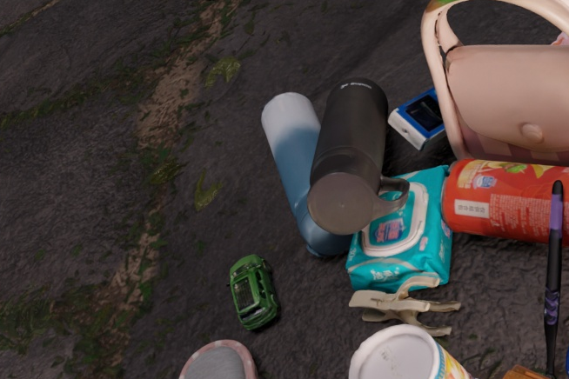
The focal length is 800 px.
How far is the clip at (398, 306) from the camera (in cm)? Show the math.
Opposite edges: (358, 290), (455, 311)
Actual span parallel to the image plane ≈ 8.7 cm
Span in pixels = √((455 − 358)² + (311 − 290)²) = 99 px
Depth = focal length × actual span / span in pixels = 800 × 8.7 / 99 = 70.3 cm
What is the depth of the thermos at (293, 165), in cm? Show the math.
Opposite edges: (282, 93), (337, 255)
Actual span parallel to the image plane ≈ 18.3 cm
Span in pixels = √((337 − 282)² + (255 − 93)²) = 171 px
Depth = focal length × actual span / span in pixels = 800 × 18.3 / 171 = 85.6 cm
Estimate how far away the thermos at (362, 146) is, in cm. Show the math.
Opposite edges: (353, 78), (353, 234)
Actual span parallel to the image plane ≈ 15.2 cm
Span in pixels = 234 − 78 = 156 px
Depth = focal length × actual span / span in pixels = 800 × 15.2 / 156 = 77.9 cm
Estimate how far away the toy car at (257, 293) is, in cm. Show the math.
Opposite edges: (245, 256), (262, 328)
Actual span parallel to the image plane ≈ 7.5 cm
Span in pixels = √((262 − 245)² + (328 − 256)²) = 74 px
Depth = focal length × actual span / span in pixels = 800 × 7.5 / 74 = 81.1 cm
